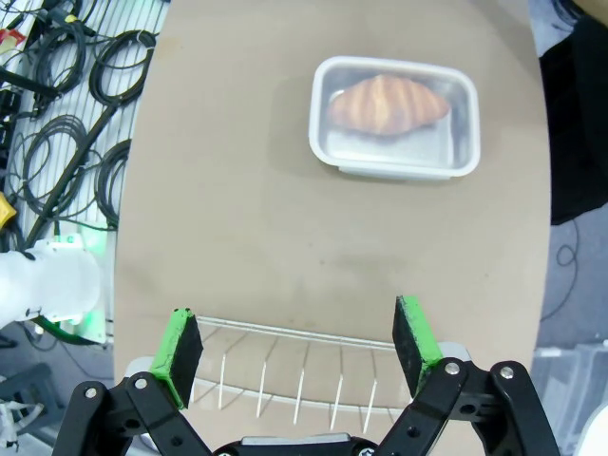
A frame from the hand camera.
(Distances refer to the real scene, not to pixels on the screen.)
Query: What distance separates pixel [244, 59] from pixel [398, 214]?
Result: About 317 millimeters
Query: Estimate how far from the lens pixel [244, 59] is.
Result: About 465 millimeters
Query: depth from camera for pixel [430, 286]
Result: About 400 millimeters
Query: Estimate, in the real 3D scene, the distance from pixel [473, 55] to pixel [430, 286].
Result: About 337 millimeters
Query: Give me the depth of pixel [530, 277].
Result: About 382 millimeters
